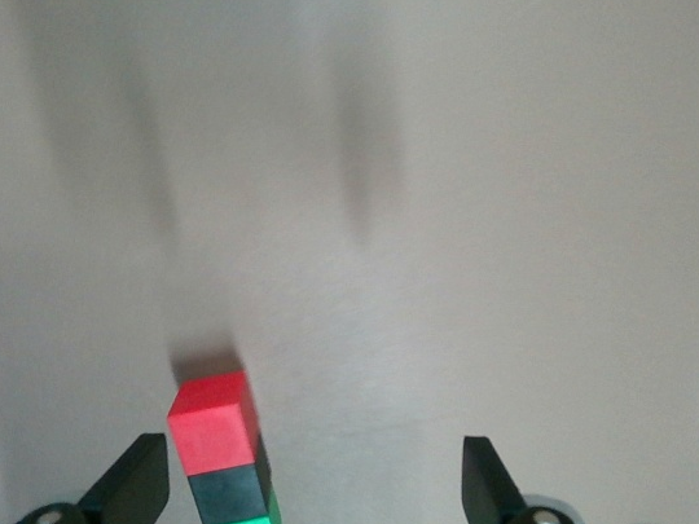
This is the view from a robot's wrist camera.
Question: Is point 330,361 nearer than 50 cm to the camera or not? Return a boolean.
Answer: True

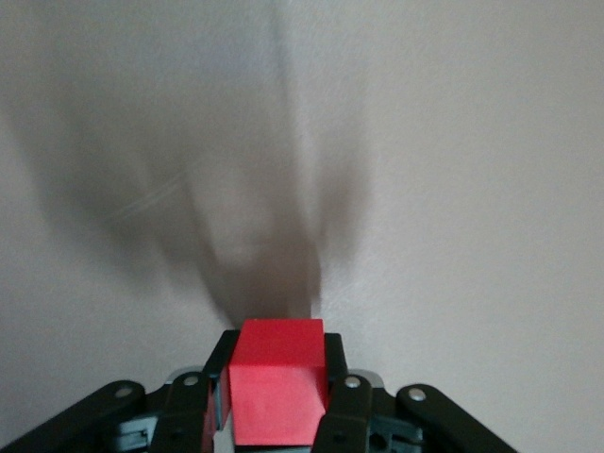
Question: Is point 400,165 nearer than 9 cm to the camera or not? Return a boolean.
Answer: False

